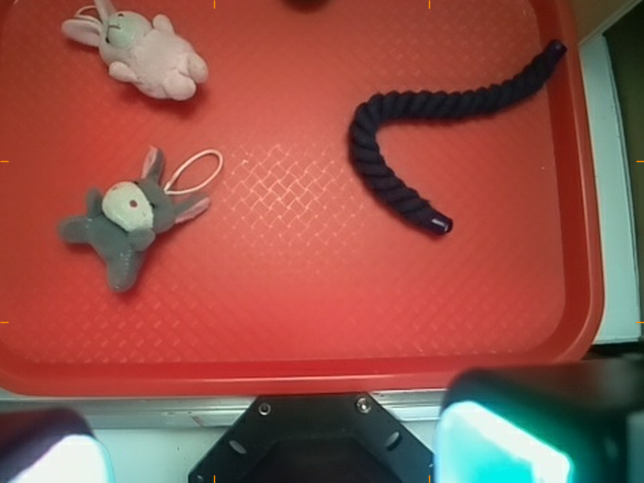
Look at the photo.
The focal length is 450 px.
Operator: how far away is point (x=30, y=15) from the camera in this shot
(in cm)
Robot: 29.1 cm
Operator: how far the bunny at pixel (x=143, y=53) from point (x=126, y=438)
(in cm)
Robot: 23.7 cm
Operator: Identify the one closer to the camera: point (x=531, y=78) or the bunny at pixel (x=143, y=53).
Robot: the bunny at pixel (x=143, y=53)
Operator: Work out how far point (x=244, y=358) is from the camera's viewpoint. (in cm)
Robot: 27.8 cm
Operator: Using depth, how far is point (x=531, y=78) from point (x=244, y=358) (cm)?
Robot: 26.4 cm
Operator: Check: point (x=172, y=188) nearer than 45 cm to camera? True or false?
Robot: true
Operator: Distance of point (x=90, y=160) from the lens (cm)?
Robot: 28.2 cm
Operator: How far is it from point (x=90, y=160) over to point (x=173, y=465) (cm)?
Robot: 20.4 cm
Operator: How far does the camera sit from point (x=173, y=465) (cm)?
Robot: 26.5 cm
